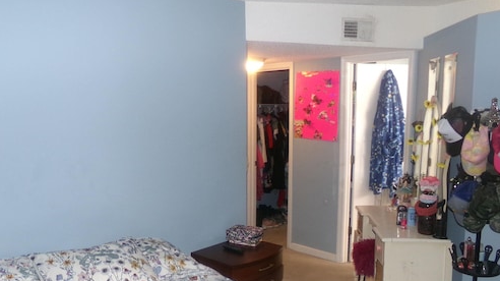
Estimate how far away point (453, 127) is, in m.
2.947
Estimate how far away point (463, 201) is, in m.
2.855
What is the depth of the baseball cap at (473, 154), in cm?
276.4
